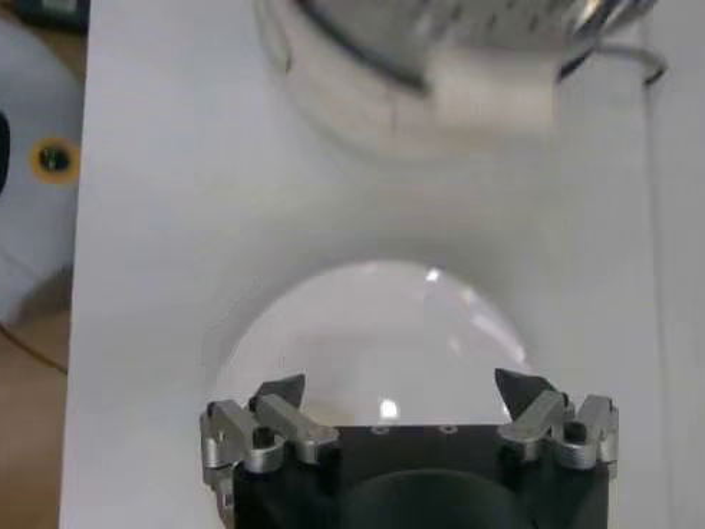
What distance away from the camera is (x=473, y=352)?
0.450 meters

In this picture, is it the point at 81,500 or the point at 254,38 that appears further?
the point at 254,38

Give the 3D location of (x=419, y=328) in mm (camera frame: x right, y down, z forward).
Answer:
(64, 61, 445)

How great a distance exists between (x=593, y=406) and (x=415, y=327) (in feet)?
0.899

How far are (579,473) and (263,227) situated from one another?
0.348 meters

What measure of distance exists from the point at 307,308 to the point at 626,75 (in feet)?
1.504

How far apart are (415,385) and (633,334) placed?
25.9 cm

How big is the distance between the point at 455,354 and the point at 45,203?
0.805m

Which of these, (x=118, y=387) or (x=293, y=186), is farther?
(x=293, y=186)

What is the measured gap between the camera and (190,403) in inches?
16.13

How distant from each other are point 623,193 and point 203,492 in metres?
0.524

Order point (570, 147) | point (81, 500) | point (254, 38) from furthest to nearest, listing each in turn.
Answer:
1. point (570, 147)
2. point (254, 38)
3. point (81, 500)

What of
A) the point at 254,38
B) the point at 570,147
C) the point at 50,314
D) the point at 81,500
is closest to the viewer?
the point at 81,500

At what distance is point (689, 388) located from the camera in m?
0.490

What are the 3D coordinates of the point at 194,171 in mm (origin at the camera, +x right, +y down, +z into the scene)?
(-140, -82, 433)

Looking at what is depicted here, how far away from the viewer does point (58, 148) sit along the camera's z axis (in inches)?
34.86

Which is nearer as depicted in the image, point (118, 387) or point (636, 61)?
point (118, 387)

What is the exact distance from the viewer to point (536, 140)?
502 millimetres

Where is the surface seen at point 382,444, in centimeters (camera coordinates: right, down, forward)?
(1.0, 6.0, 15.6)

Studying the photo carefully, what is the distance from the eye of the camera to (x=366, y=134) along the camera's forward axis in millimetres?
409

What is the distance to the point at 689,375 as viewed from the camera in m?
0.491

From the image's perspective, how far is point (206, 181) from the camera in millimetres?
434

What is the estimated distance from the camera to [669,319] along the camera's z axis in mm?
503
